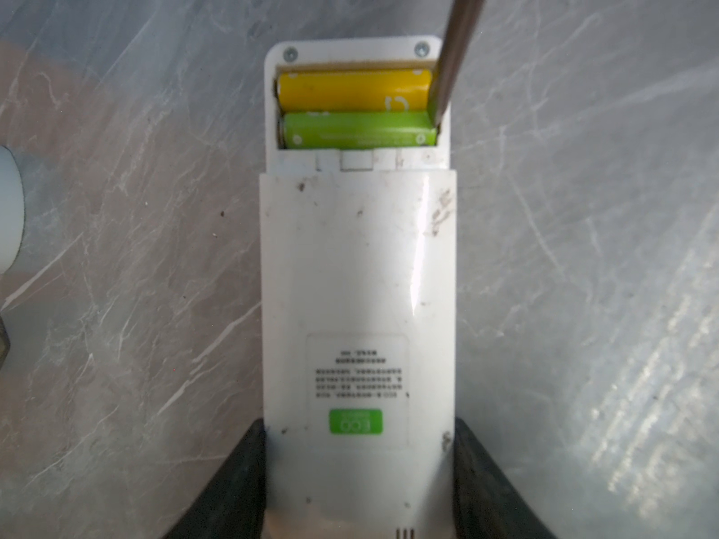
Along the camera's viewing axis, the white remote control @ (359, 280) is 8.2 centimetres out.
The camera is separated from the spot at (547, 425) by 8.7 centimetres.
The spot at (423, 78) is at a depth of 8.1 centimetres.
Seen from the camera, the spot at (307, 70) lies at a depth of 8.5 centimetres.
